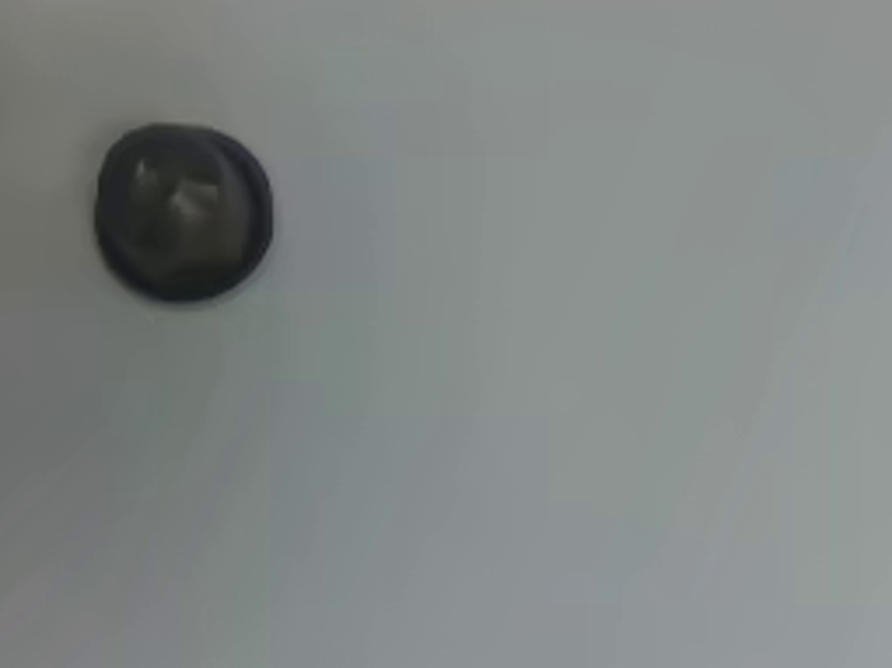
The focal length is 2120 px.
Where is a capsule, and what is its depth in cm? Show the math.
Location: (176, 211)
Edges: (181, 124), (181, 302)
Apparent size = 302 - 124 = 178 px
True size: about 3.5 cm
Distance from the camera = focal length * true size / apparent size = 2120 * 3.5 / 178 = 41.7 cm
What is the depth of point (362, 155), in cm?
42.9
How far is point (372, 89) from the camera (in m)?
0.43
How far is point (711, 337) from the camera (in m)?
0.42
